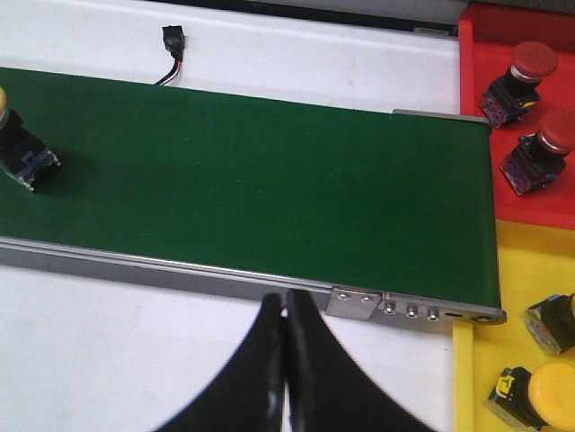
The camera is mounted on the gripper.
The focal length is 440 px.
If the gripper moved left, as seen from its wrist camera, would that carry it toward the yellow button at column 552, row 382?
no

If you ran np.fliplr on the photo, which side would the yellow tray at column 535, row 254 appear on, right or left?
left

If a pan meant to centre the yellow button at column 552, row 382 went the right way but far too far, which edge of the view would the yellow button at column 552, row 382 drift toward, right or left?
left

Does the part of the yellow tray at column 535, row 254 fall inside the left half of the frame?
no

